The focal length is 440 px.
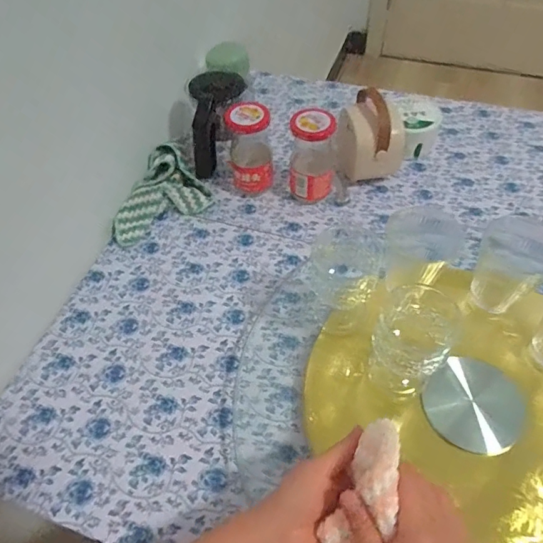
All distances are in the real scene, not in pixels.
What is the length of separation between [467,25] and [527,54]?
29.0 centimetres

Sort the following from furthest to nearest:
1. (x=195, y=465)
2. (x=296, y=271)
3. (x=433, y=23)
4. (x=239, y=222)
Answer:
(x=433, y=23) > (x=239, y=222) > (x=296, y=271) > (x=195, y=465)

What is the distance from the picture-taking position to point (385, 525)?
0.976ft

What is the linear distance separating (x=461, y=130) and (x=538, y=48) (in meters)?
1.596

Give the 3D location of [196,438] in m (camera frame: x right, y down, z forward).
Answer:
(-0.077, 0.171, 0.454)

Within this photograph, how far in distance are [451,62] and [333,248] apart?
1857 mm

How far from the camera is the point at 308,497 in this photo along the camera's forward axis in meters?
0.335

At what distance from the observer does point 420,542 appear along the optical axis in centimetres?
28.4

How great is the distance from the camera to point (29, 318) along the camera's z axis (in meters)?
0.513

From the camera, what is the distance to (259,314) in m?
0.537

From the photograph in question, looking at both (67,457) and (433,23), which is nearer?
(67,457)

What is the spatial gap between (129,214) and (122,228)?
0.022 metres

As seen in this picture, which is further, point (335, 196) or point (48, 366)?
point (335, 196)

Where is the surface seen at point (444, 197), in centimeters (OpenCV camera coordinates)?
(25.4, -10.9, 65.1)

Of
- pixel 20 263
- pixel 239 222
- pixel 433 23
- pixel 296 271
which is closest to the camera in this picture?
pixel 20 263

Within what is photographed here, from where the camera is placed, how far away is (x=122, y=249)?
602 millimetres

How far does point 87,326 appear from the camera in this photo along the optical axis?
0.535 metres

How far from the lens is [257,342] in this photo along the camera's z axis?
0.515 m

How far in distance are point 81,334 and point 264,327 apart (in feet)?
0.718

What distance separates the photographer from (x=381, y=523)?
29.9cm

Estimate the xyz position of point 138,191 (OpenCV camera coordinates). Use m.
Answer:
(-0.190, -0.115, 0.635)

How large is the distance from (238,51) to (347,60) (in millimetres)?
1535

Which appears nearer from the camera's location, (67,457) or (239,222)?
(67,457)
